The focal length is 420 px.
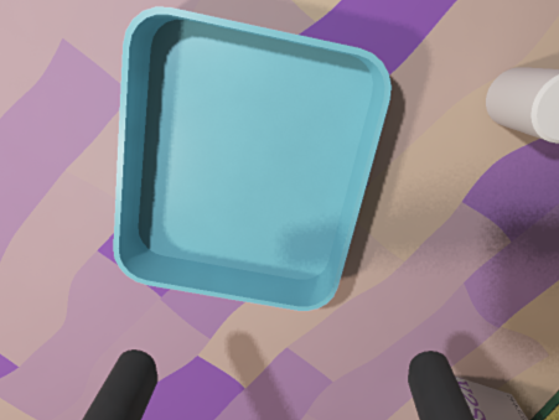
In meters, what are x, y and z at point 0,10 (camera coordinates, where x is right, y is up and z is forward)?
(-0.127, 0.091, 0.196)

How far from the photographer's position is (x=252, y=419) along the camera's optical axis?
0.279 meters

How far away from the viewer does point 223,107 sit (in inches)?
8.05

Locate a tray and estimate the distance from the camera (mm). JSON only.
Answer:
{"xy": [242, 157], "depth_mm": 213}

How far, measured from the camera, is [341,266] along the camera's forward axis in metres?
0.202

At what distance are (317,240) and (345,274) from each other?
0.092 ft

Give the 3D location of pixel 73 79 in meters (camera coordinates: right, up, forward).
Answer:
(-0.099, 0.063, 0.205)

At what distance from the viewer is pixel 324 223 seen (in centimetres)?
22.4

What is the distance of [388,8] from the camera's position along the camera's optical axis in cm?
19.0

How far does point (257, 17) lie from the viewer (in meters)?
0.193

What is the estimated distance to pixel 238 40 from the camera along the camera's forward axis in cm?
19.4

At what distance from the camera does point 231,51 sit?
0.195 m

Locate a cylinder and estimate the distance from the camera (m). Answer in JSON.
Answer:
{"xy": [545, 102], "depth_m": 0.159}
